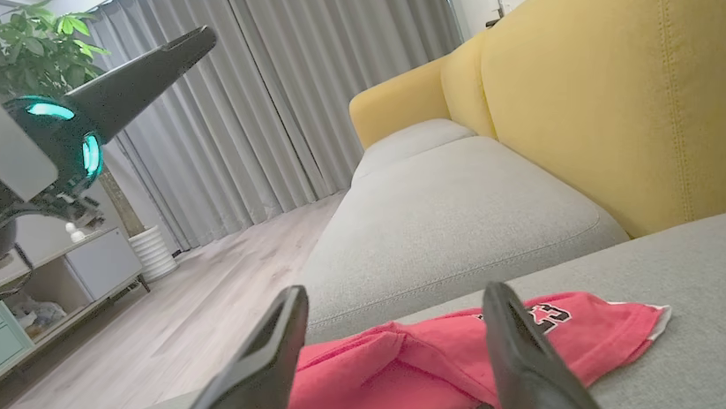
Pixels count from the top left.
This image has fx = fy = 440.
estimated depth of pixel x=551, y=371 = 7.1 centimetres
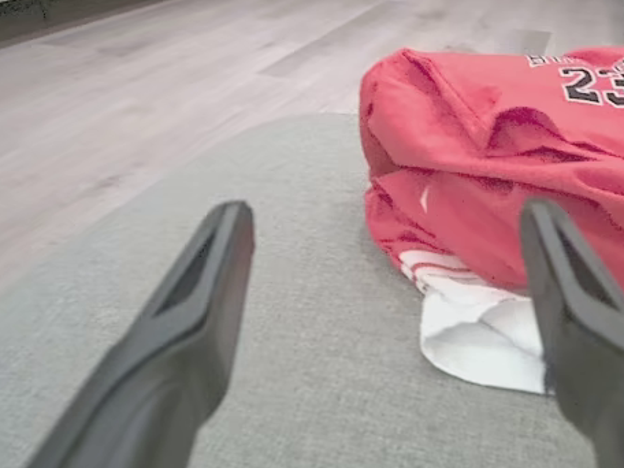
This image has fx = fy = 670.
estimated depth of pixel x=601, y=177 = 23.6 centimetres
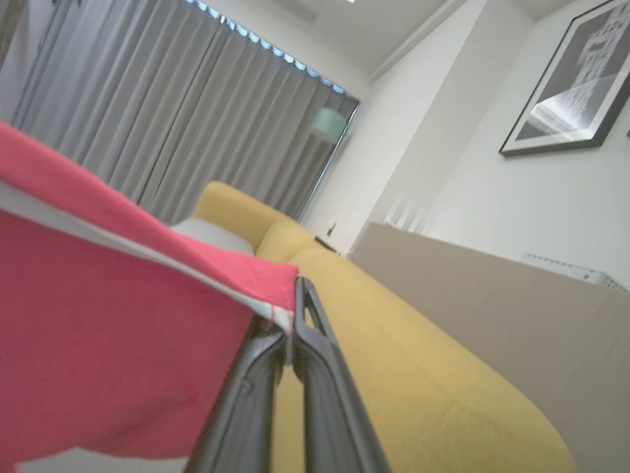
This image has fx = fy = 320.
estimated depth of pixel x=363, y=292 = 78.4 centimetres
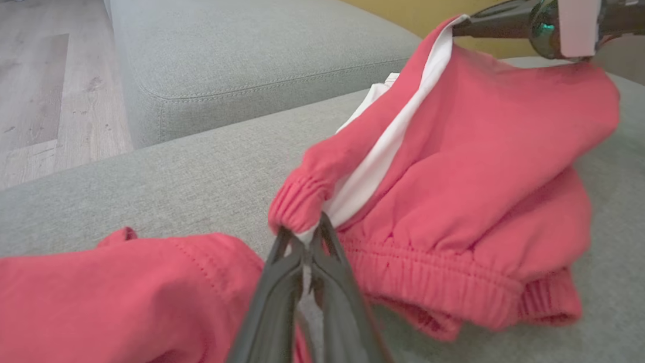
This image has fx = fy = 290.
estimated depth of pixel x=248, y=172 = 19.7 centimetres
